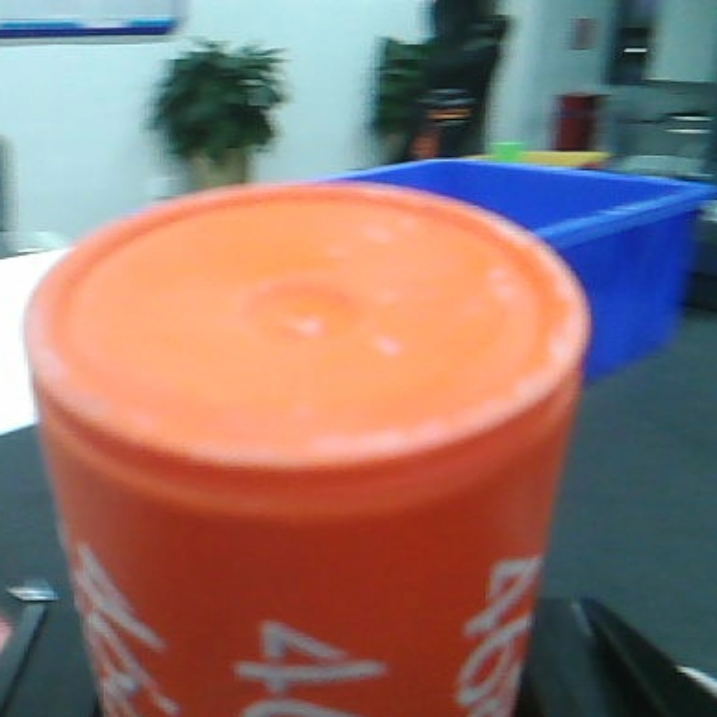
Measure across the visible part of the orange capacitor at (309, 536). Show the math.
Real size ≈ 4.3 cm
Opposite edges: (63, 536), (547, 536)
Apparent size = 547 - 63 = 484 px
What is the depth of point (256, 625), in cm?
7.0
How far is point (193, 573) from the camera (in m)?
0.070
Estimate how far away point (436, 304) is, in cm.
8.3
